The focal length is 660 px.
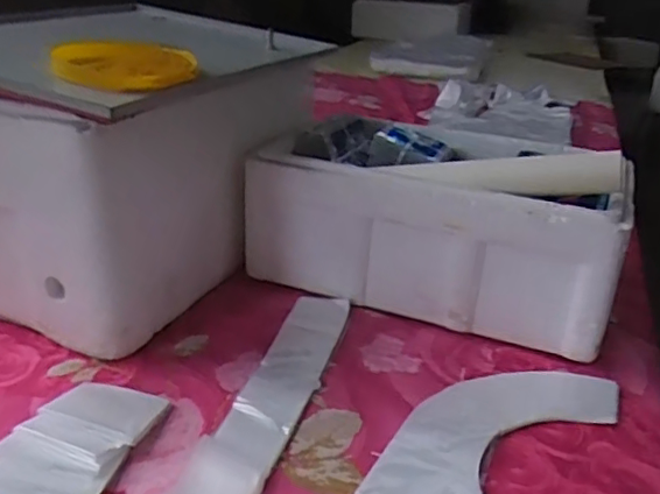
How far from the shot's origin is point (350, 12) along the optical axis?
2.474 meters

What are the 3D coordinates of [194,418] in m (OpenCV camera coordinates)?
(-0.114, 0.145, 0.558)

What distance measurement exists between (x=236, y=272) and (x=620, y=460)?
1.399ft

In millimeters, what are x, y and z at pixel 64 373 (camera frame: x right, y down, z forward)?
(-240, 114, 600)

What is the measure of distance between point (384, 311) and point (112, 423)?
0.308m

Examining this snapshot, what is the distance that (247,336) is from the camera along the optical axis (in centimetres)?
66.6

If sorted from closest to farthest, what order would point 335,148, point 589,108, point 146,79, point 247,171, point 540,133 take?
1. point 146,79
2. point 247,171
3. point 335,148
4. point 540,133
5. point 589,108

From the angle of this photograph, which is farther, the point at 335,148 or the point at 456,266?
the point at 335,148

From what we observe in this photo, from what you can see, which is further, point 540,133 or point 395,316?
point 540,133

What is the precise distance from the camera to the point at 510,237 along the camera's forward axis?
62.8 centimetres

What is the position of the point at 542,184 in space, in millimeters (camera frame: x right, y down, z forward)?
(203, -59, 632)

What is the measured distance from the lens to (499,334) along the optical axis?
0.674m

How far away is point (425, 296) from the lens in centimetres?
68.4

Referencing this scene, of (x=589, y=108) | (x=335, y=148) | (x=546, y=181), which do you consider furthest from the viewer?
(x=589, y=108)

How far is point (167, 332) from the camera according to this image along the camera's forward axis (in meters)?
0.664

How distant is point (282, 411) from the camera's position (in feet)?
1.852

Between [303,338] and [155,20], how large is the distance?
1.614 feet

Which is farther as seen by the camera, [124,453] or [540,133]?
[540,133]

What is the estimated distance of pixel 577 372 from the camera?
25.19 inches

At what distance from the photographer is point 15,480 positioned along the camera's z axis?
18.38 inches

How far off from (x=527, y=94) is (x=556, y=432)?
142.0 cm

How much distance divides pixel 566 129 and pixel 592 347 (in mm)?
1013

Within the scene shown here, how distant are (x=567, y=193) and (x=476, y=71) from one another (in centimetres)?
154.5
